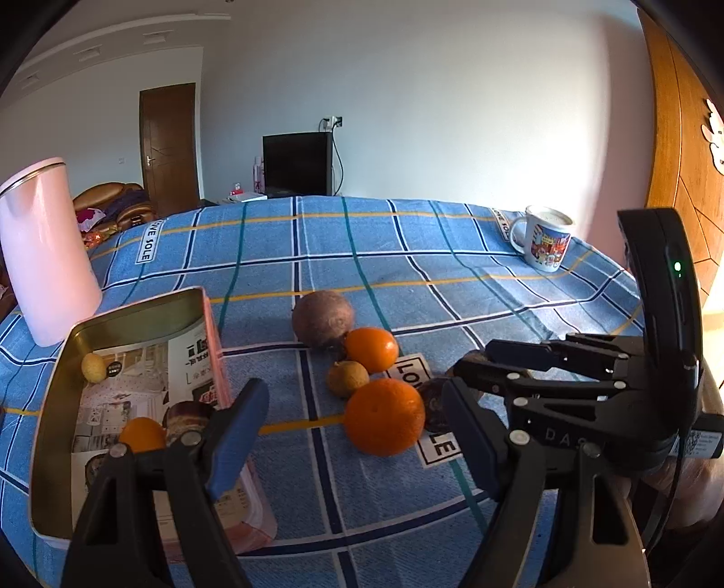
Input: What's the minimum gripper opening that fits around the purple-brown round fruit at (x=322, y=318)? (in inches) Answer in JSON.
Output: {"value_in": 1.9}
Input: Which lies at the greater depth: the printed mug or the purple-brown round fruit at (x=322, y=318)? Answer in JSON.
Output: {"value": "printed mug"}
Input: What's the camera's distance to the small brownish fruit at (x=347, y=378)? (in inches) Answer in JSON.
Output: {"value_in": 7.0}
Input: Estimate the true distance between the purple-brown round fruit at (x=322, y=318) and the printed mug at (x=545, y=237). (in inches) Answer in JSON.
Output: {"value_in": 15.6}
